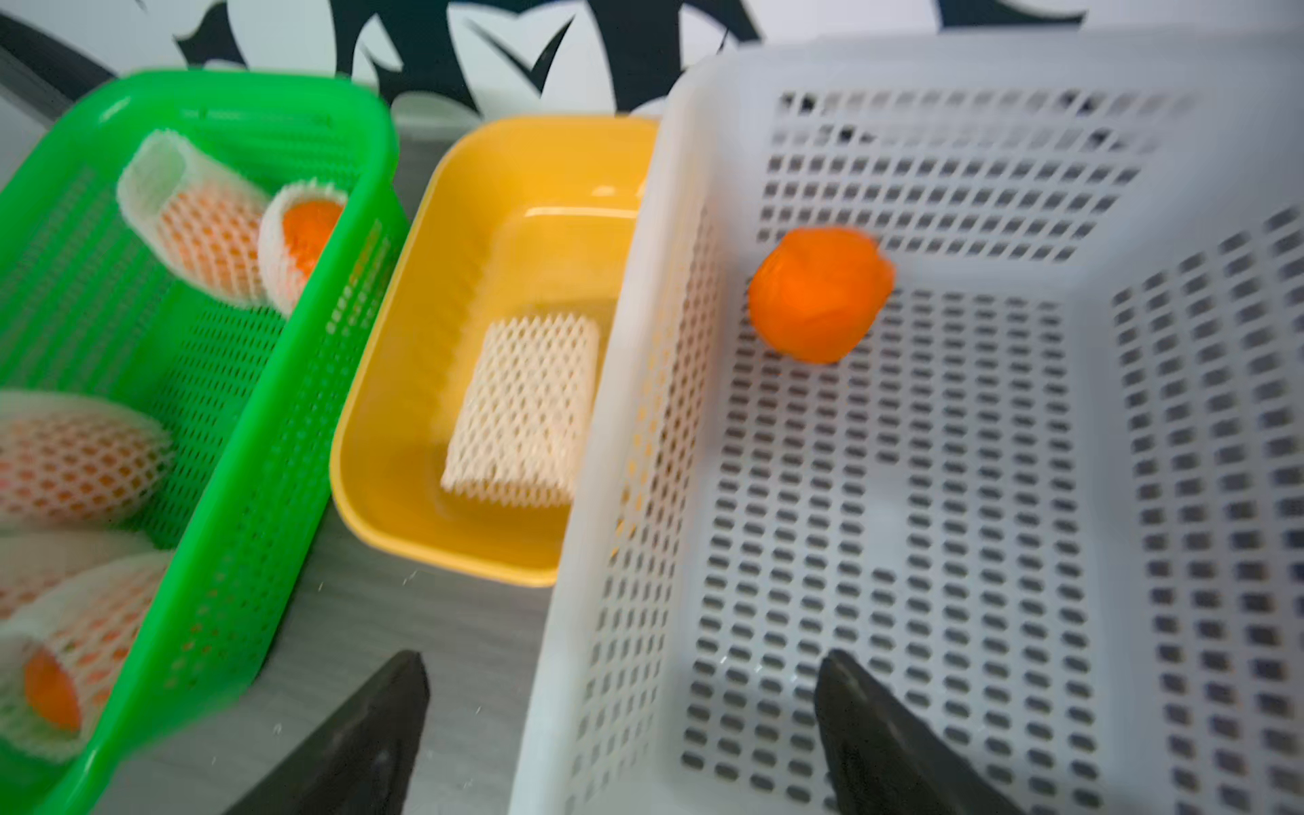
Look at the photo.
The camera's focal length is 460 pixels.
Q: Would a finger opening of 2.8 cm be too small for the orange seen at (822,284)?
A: Yes.
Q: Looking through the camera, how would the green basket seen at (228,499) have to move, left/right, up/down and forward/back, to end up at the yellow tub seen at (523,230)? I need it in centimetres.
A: Right: 9.9 cm, then up: 16.1 cm, then forward: 13.5 cm.
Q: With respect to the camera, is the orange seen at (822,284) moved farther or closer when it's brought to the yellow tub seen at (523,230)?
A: Farther.
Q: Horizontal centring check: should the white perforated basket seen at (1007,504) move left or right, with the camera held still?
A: Left.
